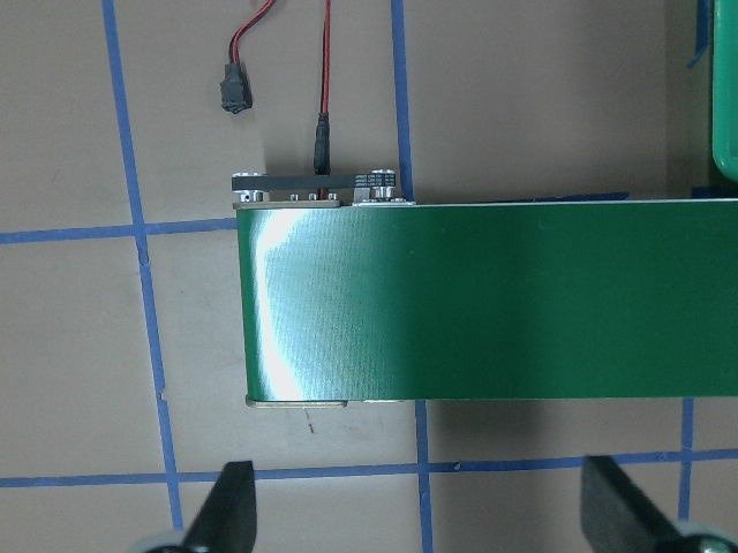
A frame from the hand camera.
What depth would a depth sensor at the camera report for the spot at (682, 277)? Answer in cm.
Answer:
38.7 cm
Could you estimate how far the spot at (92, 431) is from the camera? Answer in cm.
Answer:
50.8 cm
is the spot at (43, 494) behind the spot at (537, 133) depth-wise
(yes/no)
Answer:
yes
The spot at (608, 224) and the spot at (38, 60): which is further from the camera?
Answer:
the spot at (38, 60)
